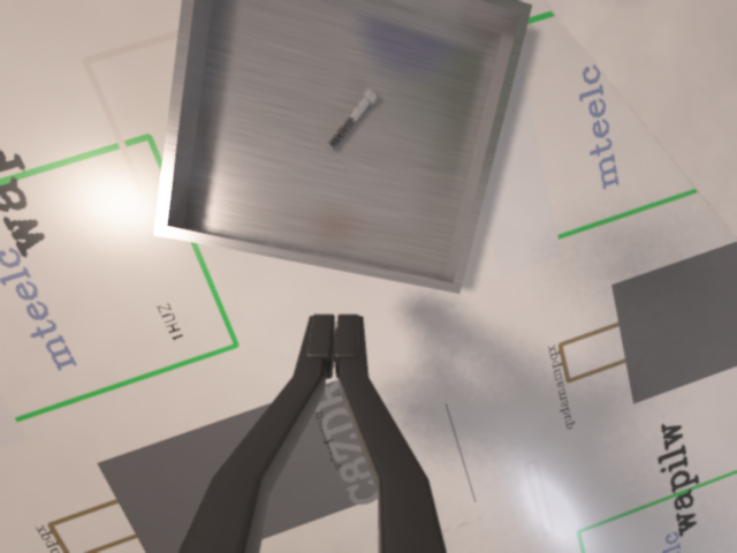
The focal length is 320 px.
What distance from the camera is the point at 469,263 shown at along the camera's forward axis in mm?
200

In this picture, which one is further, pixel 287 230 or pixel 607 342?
pixel 607 342

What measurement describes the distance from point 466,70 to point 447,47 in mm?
16

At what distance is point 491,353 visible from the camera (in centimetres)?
21.1

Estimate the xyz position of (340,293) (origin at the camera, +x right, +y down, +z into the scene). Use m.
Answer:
(-0.017, 0.010, 0.196)

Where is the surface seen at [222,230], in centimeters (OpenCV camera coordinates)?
(-8.2, -2.6, 18.1)

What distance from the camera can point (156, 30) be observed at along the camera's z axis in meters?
0.17

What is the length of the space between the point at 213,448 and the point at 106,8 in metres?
0.25

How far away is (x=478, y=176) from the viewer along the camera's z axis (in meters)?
0.17

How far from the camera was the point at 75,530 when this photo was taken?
0.665ft

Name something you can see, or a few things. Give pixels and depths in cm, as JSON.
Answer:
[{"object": "bolt", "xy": [352, 118], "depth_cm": 17.2}, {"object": "tray", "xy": [297, 97], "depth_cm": 17.4}]

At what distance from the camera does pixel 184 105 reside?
15.6 centimetres

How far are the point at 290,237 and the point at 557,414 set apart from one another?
0.22 metres

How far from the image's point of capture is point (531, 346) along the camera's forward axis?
213 millimetres

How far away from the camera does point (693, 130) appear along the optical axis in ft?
0.66

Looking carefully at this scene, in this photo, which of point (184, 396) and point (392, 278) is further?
point (184, 396)

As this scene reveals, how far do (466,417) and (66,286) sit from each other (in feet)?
0.84
